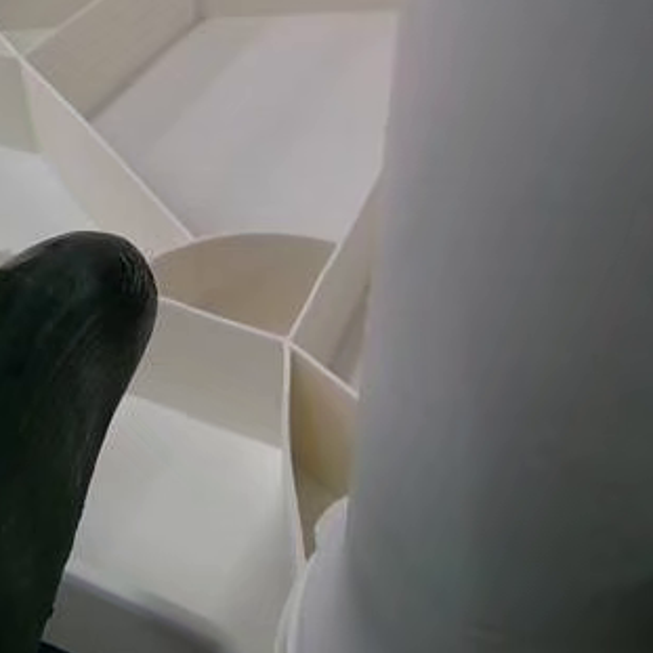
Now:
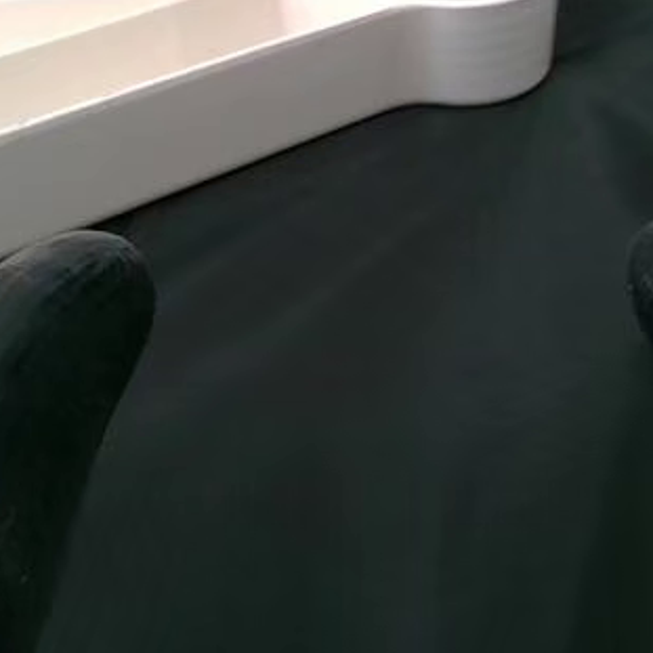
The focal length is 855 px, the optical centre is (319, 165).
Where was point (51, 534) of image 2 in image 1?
on the gripper
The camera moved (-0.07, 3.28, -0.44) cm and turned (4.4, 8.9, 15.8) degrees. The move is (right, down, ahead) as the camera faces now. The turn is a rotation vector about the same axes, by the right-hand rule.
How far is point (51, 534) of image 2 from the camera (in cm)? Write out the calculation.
In image 1: it moves with the camera, so can't triangulate
Depth by eye ≈ 7.5 cm
